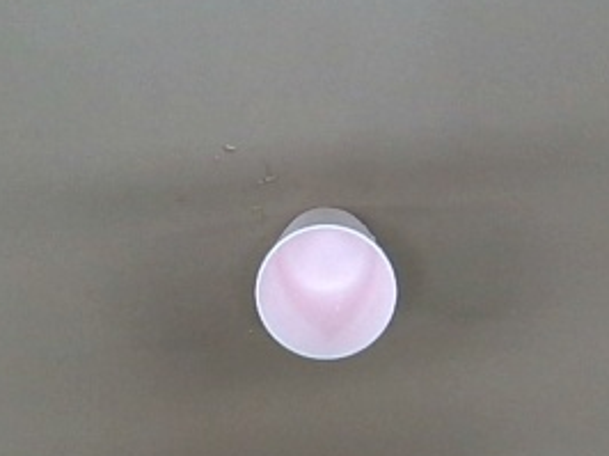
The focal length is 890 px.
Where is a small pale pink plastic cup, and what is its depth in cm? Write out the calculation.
Location: (326, 280)
Edge pixels: (275, 339), (374, 240)
Size in pixels = √((374 − 275)² + (339 − 240)²) = 140 px
Real size ≈ 8.1 cm
Depth = focal length × real size ÷ size in pixels = 890 × 8.1 ÷ 140 = 51.5 cm
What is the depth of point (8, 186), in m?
0.533
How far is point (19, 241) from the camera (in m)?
0.546
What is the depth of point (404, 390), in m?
0.591
